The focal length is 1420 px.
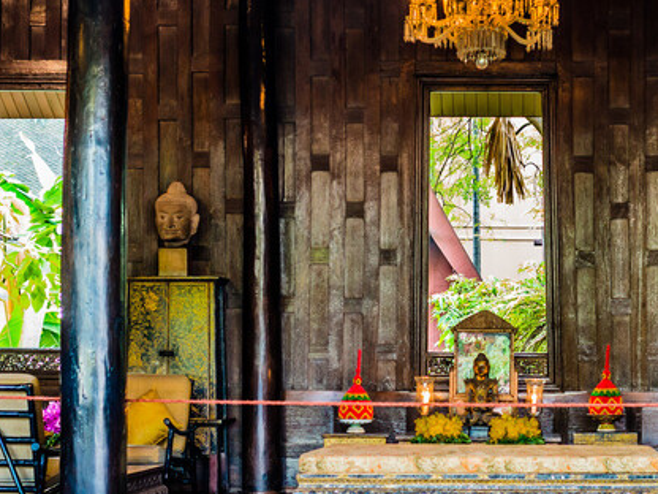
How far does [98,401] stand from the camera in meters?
6.99

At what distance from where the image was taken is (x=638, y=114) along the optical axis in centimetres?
1047

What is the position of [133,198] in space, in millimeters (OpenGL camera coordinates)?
(-1450, 364, -10851)

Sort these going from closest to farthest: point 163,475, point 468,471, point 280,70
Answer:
point 468,471 < point 163,475 < point 280,70

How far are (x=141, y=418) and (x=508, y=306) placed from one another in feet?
9.20

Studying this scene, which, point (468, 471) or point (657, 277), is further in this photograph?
point (657, 277)

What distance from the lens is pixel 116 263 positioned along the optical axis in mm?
7080

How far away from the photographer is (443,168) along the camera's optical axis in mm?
10660

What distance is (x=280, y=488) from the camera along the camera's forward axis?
34.0ft

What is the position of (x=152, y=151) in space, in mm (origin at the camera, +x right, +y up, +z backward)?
(-1314, 721, -10867)

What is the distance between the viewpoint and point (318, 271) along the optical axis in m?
10.7

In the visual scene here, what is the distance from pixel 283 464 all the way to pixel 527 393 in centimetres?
187

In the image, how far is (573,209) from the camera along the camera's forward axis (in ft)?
34.4

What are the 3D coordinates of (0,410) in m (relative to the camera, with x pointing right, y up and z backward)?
(-1.62, -0.81, -7.31)

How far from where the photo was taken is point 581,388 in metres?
10.5

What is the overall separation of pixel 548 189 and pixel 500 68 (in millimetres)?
974

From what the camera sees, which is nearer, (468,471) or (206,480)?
(468,471)

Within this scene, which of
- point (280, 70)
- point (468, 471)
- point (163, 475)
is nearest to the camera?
point (468, 471)

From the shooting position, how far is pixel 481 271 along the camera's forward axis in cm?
1063

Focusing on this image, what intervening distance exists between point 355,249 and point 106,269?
3.84 meters

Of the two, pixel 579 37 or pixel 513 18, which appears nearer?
pixel 513 18

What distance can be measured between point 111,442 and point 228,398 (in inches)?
134

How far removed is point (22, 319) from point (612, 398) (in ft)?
15.6
